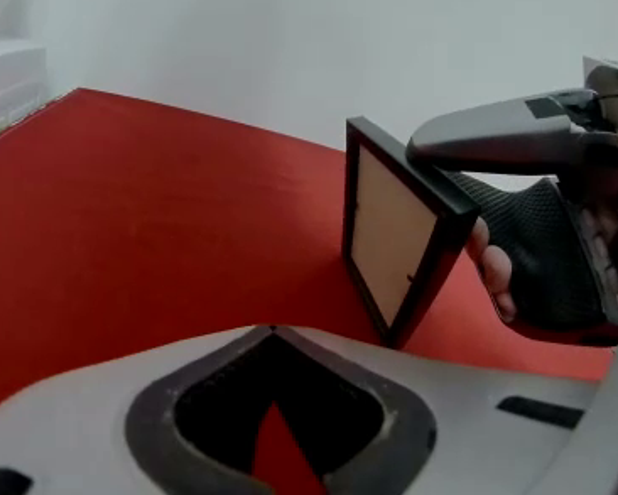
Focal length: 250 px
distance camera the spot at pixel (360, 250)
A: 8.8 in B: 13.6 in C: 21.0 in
A

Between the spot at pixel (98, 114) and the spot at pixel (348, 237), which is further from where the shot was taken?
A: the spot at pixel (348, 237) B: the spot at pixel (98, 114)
B

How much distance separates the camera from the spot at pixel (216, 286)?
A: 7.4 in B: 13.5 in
A

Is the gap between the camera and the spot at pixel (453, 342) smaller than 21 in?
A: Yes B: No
A

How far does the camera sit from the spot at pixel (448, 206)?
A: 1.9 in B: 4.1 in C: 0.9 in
B

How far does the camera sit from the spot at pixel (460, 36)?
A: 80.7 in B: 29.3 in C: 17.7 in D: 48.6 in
C

